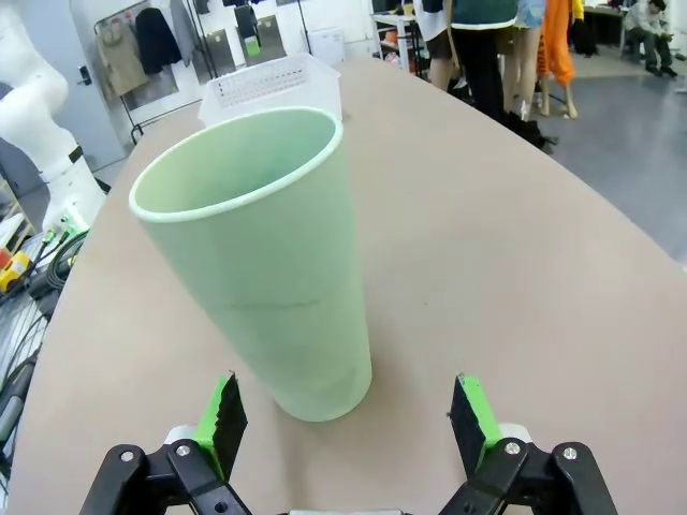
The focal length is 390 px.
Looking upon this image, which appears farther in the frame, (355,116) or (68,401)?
(355,116)

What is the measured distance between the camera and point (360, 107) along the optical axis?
0.596 m

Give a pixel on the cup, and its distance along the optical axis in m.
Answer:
(268, 258), 0.125 m

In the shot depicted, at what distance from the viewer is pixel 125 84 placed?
3.010m

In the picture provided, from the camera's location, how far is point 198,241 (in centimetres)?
11.5

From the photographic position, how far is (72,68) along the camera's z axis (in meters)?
2.594

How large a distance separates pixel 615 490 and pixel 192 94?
13.661 feet

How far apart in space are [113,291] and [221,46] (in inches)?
146.49

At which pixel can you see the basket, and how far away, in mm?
(268, 81), 720 mm

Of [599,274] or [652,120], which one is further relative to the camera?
[652,120]

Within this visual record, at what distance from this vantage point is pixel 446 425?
0.680 ft

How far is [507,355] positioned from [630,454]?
10.5cm

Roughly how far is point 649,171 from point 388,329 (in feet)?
7.795

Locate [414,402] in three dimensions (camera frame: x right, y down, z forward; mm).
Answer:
(42, 78, 222)

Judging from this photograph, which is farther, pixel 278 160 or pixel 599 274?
pixel 599 274

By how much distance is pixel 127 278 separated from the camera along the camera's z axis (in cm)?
37.3

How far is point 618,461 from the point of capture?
0.531 ft

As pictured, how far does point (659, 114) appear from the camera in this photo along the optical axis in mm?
2273

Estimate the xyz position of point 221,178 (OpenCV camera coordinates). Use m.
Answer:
(-0.059, -0.045, 0.178)
